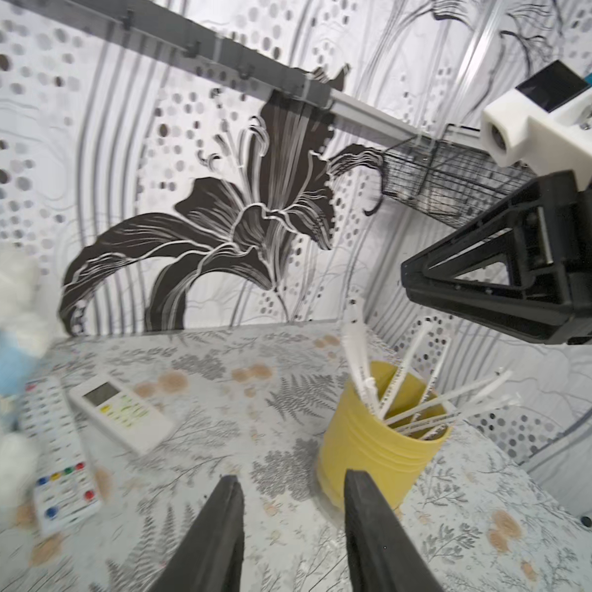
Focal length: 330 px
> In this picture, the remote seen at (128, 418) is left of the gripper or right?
left
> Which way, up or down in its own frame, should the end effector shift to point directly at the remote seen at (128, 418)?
down
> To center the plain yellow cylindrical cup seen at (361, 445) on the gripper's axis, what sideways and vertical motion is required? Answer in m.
right: 0.072 metres, down: 0.190 metres
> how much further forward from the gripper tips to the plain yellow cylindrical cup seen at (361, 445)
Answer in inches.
7.0 inches
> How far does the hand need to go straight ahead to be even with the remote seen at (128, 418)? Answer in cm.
23.6 centimetres
